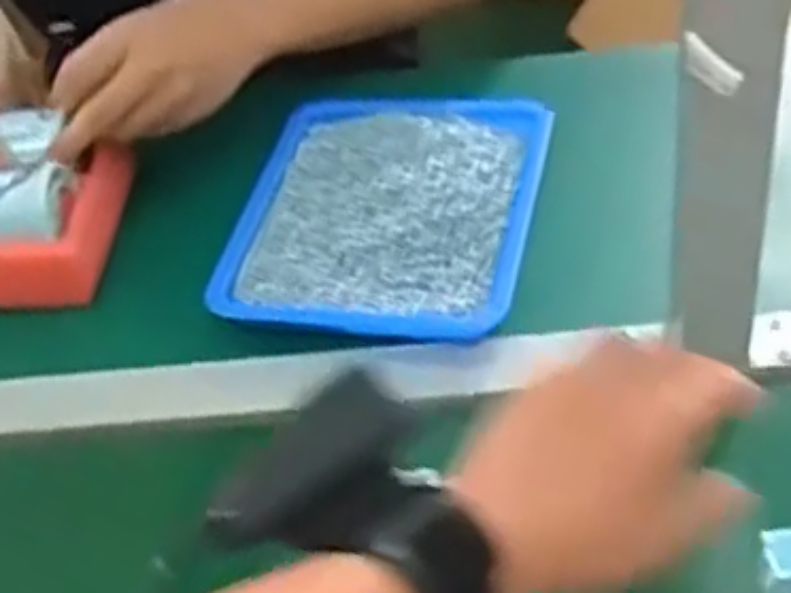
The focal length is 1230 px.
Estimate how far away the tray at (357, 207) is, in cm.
75.2
